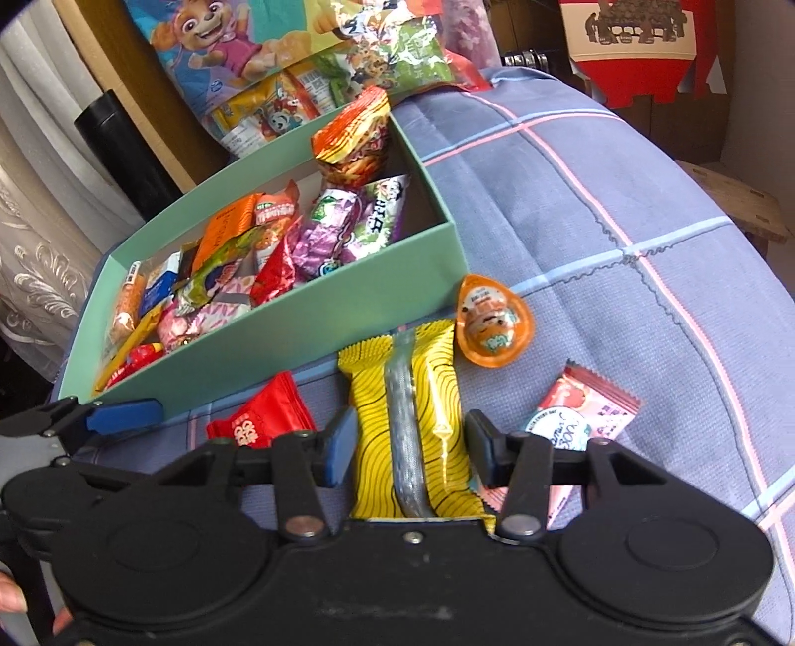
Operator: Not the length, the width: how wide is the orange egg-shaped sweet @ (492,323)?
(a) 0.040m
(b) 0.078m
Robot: (a) 0.040m
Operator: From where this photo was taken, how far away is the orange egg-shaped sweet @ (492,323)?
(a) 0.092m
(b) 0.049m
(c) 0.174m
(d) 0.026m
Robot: (c) 0.174m
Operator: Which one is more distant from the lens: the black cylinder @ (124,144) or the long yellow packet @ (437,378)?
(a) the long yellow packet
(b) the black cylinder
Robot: (b) the black cylinder
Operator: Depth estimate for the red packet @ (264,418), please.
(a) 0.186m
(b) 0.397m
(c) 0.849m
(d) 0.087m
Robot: (a) 0.186m
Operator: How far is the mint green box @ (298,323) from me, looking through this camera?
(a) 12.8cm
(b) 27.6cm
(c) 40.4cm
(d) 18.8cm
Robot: (d) 18.8cm
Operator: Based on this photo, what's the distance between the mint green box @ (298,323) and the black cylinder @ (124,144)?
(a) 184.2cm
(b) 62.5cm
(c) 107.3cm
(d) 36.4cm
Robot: (d) 36.4cm
